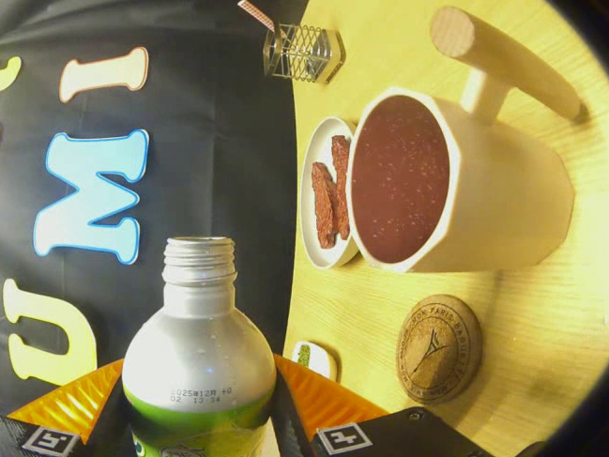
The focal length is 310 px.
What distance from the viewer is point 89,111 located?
579mm

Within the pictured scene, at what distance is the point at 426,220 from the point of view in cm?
16.0

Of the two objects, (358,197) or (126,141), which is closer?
(358,197)

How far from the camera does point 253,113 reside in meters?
0.665

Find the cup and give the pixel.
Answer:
(454,183)

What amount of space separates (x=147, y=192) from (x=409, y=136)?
23.10 inches

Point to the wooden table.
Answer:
(538, 327)

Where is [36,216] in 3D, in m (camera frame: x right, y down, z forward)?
(-0.617, -0.040, 0.519)

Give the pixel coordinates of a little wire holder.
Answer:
(304, 52)

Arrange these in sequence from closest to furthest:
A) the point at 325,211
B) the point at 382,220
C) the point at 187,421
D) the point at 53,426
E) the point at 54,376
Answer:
1. the point at 53,426
2. the point at 187,421
3. the point at 382,220
4. the point at 325,211
5. the point at 54,376

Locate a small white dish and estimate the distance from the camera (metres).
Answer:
(315, 202), 0.395 metres

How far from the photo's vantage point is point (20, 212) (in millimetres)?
508

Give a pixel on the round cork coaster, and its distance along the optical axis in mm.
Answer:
[439, 347], 177 mm

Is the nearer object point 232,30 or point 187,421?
point 187,421

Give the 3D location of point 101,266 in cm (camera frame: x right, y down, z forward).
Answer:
(-42.7, 9.4, 54.9)

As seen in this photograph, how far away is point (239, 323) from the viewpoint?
109 millimetres

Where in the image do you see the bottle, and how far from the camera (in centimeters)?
(199, 373), 8.7 centimeters

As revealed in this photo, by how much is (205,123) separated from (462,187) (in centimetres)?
66.6

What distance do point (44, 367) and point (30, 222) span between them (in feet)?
1.420

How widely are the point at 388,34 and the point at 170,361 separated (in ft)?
1.220

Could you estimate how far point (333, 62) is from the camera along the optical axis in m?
0.386

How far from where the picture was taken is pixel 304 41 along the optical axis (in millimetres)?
413

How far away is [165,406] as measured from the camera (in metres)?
0.081
